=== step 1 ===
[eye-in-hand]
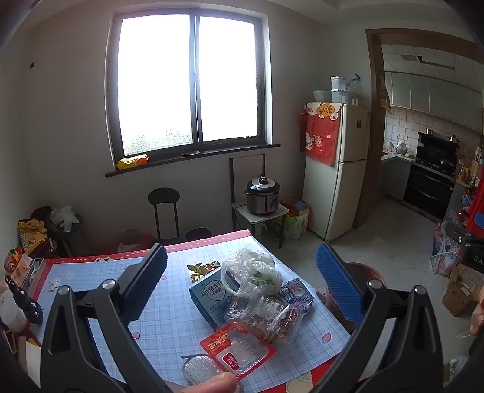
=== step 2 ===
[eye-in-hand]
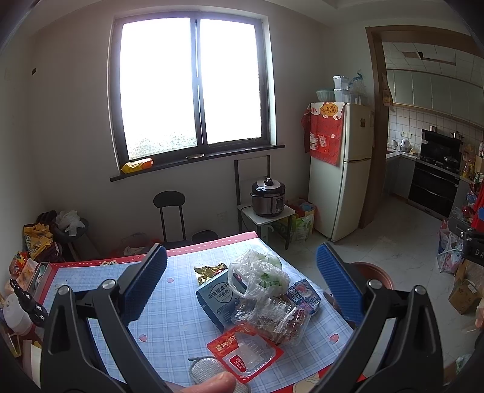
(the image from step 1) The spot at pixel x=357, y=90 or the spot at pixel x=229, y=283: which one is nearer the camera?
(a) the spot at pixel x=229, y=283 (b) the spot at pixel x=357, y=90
a
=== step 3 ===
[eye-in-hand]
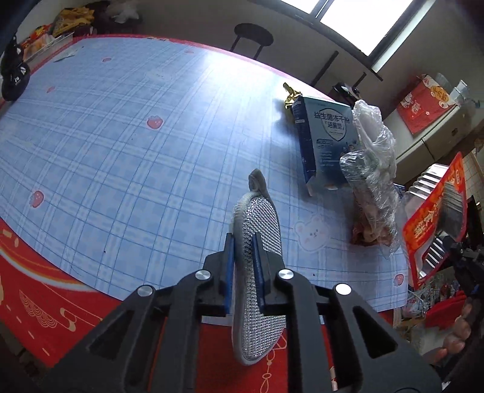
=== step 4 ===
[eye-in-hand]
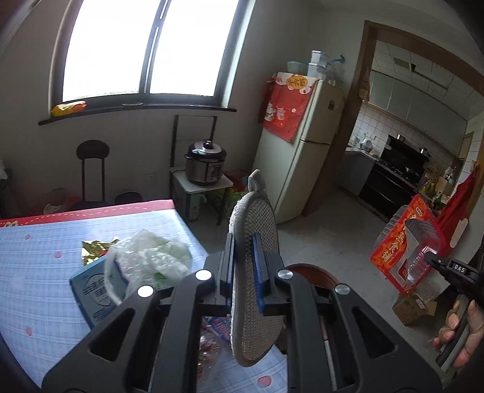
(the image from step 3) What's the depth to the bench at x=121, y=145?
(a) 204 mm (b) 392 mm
a
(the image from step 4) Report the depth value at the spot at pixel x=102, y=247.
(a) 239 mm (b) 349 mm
b
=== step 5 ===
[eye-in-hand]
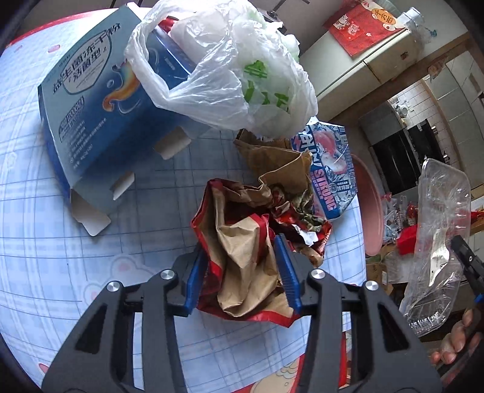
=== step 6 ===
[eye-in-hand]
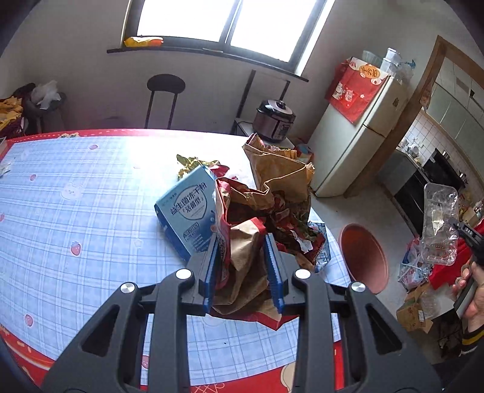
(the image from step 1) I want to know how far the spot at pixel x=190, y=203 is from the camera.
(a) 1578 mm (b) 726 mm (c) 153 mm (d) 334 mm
a
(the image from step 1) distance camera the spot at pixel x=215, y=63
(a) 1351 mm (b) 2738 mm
a
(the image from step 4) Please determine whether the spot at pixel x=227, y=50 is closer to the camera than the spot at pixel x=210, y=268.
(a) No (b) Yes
a
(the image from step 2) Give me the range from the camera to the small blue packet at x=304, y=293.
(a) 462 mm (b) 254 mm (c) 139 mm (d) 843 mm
a
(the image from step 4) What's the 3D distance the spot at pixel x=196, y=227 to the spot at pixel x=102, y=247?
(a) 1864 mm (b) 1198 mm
b
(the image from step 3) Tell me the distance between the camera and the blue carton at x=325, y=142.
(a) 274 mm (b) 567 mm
a
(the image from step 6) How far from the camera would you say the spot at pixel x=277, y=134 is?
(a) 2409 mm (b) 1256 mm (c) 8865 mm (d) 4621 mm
b
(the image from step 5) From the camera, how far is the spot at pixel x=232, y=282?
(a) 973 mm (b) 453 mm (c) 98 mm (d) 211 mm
c
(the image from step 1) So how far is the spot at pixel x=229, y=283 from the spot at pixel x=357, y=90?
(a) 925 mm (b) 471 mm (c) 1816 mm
c
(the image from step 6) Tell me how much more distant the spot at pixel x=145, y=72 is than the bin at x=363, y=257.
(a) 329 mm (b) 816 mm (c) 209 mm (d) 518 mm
a
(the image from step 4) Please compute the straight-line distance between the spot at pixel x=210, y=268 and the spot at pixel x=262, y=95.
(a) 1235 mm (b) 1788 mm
b
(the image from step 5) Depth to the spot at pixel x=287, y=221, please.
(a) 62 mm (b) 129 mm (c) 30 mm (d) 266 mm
b
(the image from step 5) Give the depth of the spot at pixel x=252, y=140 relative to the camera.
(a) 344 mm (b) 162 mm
b
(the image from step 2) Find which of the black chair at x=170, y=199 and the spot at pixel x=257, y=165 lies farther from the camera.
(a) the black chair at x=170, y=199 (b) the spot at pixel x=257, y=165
b
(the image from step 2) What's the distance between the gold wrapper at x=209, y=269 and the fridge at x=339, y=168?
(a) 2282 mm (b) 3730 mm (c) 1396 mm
c
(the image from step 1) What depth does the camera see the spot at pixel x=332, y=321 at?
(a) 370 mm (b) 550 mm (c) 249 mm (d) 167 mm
a
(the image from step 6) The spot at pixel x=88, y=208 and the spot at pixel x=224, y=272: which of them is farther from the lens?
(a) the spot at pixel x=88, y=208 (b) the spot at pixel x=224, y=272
a
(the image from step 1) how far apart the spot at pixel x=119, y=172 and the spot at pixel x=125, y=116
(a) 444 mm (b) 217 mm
a
